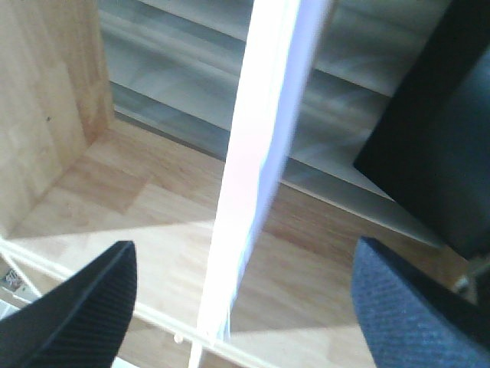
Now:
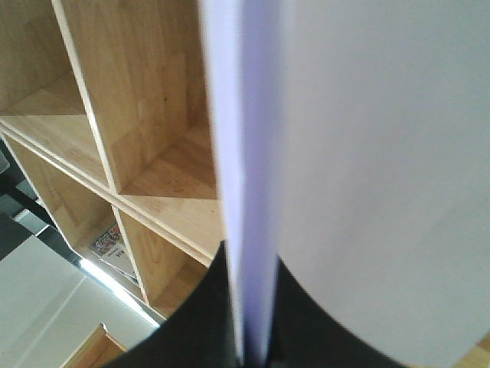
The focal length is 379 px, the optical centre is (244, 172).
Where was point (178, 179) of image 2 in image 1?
[80, 210]
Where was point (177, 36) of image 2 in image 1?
[49, 43]
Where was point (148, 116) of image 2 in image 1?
[27, 143]
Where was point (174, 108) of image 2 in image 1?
[63, 127]
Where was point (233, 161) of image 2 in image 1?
moved
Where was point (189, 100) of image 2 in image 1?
[83, 114]
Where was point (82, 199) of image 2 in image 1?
out of view
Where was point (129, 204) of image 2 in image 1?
[20, 250]
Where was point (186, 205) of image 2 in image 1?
[93, 241]
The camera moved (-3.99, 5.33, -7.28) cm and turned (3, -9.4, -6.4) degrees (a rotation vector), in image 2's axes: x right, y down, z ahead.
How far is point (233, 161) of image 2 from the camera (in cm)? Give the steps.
In image 1: it moved, so can't triangulate
Estimated depth ≈ 9.1 cm
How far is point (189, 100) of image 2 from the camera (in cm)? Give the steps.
In image 1: (83, 114)
Lens distortion: small
Without the rotation = (83, 114) rotated by (-3, 9.4, 6.4) degrees = (159, 123)
Disparity in x = 159 - 189 = -30 px
Pixels from centre = 159 - 244 = -85 px
Depth = (focal length * move right - pixels from centre * move ahead) / disparity = (379 * (-3.99) - (-85) * (-7.28)) / (-30) = (-1512.21 - 618.8) / (-30) = -2131.01 / (-30) = 71.0 cm
